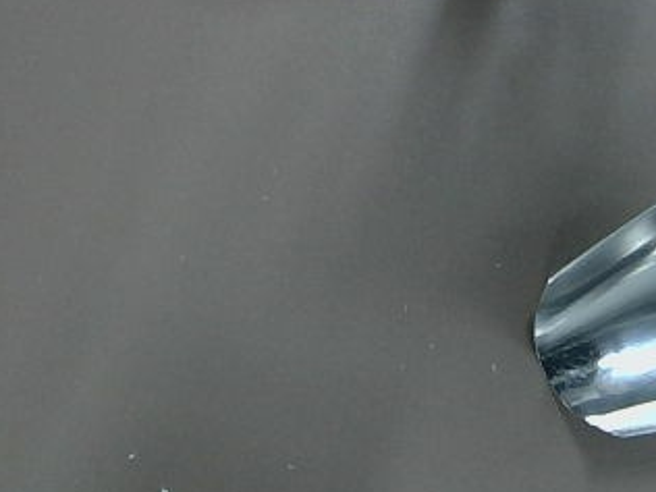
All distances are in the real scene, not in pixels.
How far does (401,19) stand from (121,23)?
130 mm

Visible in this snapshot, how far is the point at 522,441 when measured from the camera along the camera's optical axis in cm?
39.9

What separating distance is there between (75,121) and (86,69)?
0.082 ft

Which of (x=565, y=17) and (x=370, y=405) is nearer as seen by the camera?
(x=370, y=405)

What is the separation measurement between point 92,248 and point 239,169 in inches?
2.81

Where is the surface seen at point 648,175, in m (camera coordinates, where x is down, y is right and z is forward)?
(-0.031, 0.142, 0.420)

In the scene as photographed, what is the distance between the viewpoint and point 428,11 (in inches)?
17.23

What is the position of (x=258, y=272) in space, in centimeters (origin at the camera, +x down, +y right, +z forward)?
(1.1, -3.0, 41.5)

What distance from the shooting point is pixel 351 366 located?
0.41 metres

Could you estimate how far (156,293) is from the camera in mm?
414

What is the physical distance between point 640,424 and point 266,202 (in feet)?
0.59

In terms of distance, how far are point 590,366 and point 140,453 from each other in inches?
7.31

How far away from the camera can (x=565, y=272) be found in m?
0.39

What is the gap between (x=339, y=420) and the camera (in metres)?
0.40

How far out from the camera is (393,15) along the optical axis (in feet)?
1.44

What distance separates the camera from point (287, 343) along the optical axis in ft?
1.34

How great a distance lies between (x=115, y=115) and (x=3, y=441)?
0.14 metres

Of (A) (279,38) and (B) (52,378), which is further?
(A) (279,38)

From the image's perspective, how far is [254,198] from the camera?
16.59 inches

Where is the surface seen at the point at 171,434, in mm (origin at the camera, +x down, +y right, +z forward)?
(76, -64, 402)
